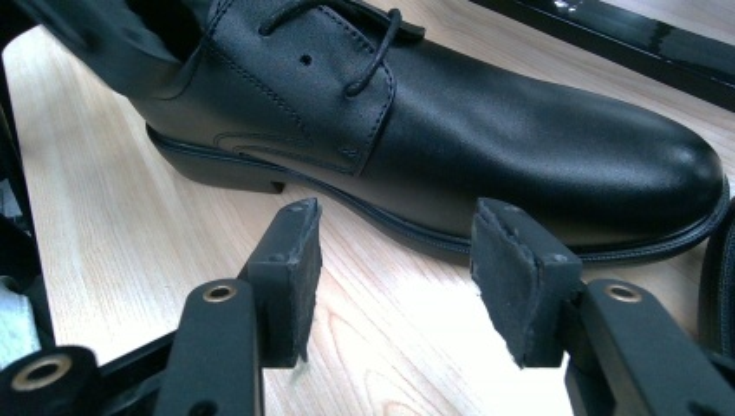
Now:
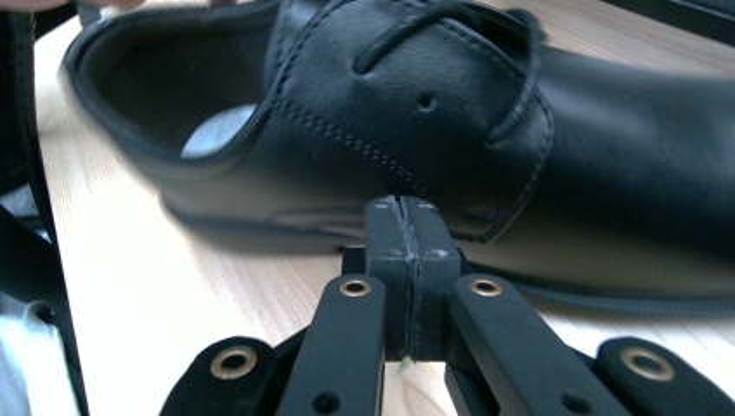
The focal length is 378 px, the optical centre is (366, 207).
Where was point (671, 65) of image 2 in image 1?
[557, 68]
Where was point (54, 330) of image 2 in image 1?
[23, 298]
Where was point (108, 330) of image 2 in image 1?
[77, 285]
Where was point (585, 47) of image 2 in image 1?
[495, 54]
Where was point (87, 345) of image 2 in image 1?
[57, 299]
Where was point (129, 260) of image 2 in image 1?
[99, 227]
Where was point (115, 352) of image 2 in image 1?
[83, 303]
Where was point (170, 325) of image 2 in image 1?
[135, 278]
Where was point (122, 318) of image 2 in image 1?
[90, 274]
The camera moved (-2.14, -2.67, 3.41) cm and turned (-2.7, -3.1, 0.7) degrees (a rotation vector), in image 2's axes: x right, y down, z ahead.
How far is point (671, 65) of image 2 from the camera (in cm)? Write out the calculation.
Match in image 1: (557, 68)
Lens distortion: small
Without the rotation = (557, 68) rotated by (2.7, 3.1, -0.7) degrees = (586, 40)
Disparity in x = 586 - 671 = -85 px
Pixels from centre = 586 - 366 = 220 px
Depth = (focal length * move right - pixels from centre * move ahead) / disparity = (378 * (-2.14) - 220 * 3.41) / (-85) = (-808.92 - 750.2) / (-85) = -1559.12 / (-85) = 18.3 cm
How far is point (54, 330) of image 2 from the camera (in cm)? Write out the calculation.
Match in image 1: (23, 298)
Lens distortion: small
Without the rotation = (23, 298) rotated by (2.7, 3.1, -0.7) degrees = (63, 280)
Disparity in y = 280 - 330 = -50 px
Pixels from centre = 280 - 207 = 73 px
Depth = (focal length * move down - pixels from centre * move ahead) / disparity = (378 * (-2.67) - 73 * 3.41) / (-50) = (-1009.26 - 248.93) / (-50) = -1258.19 / (-50) = 25.2 cm
